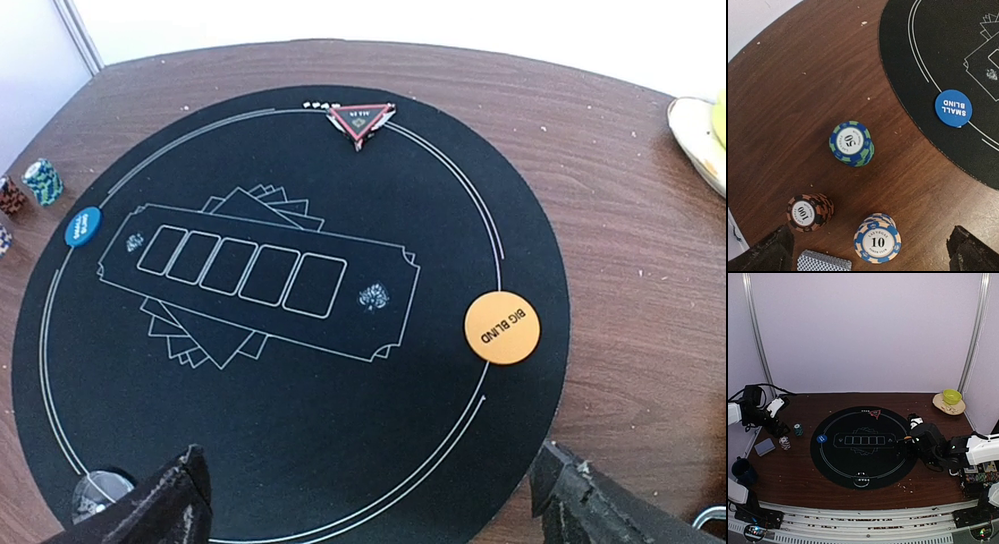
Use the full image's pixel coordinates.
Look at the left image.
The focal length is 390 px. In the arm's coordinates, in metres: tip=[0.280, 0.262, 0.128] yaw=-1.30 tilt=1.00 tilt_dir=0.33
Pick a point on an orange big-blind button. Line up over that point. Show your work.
Orange big-blind button: at (501, 328)
Where the gripper would land: (395, 485)
Error right in the picture ≈ 0.070 m
Error up in the picture ≈ 0.090 m
Picture right, in the arm's axes = (cos(yaw), sin(yaw)) = (cos(-1.30), sin(-1.30)) = (0.267, -0.964)
Picture up, in the arm's axes = (-sin(yaw), cos(yaw)) = (0.964, 0.267)
Move = error right × picture right + error up × picture up = 0.070 × (0.267, -0.964) + 0.090 × (0.964, 0.267) = (0.105, -0.043) m
Goal = tip + move = (0.280, 0.262) + (0.105, -0.043) = (0.385, 0.219) m
Length of the move = √(0.105² + (-0.043)²) = 0.113 m
Lined up already (within 0.02 m)? 0.113 ≥ 0.02, so no
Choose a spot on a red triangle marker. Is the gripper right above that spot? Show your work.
Red triangle marker: at (360, 121)
Where the gripper would land: (395, 485)
Error right in the picture ≈ -0.017 m
Error up in the picture ≈ 0.296 m
Picture right, in the arm's axes = (cos(yaw), sin(yaw)) = (cos(-1.30), sin(-1.30)) = (0.267, -0.964)
Picture up, in the arm's axes = (-sin(yaw), cos(yaw)) = (0.964, 0.267)
Move = error right × picture right + error up × picture up = -0.017 × (0.267, -0.964) + 0.296 × (0.964, 0.267) = (0.281, 0.095) m
Goal = tip + move = (0.280, 0.262) + (0.281, 0.095) = (0.561, 0.357) m
Length of the move = √(0.281² + 0.095²) = 0.297 m
Lined up (within 0.02 m)? 0.297 ≥ 0.02, so no
